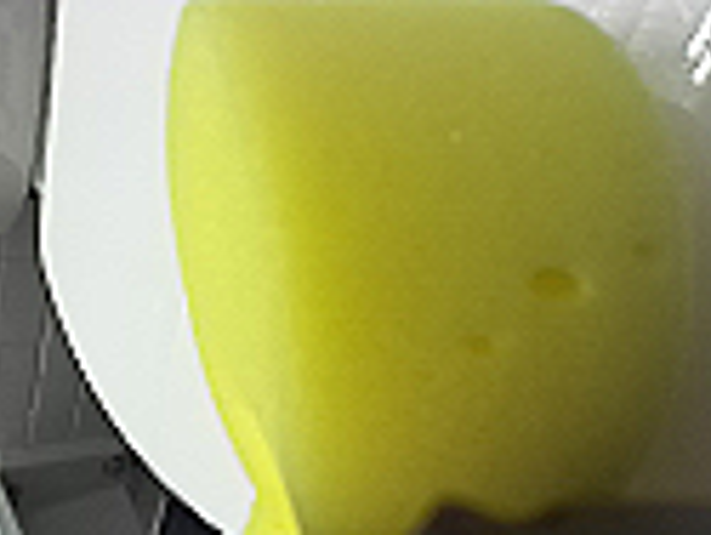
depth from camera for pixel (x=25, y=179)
roughly 46.2 cm
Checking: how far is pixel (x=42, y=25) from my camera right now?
roughly 41.5 cm
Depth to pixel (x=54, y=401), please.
roughly 83.6 cm
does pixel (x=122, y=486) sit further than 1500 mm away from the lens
no
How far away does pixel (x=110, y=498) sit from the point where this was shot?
roughly 102.7 cm
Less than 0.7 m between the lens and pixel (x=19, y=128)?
yes
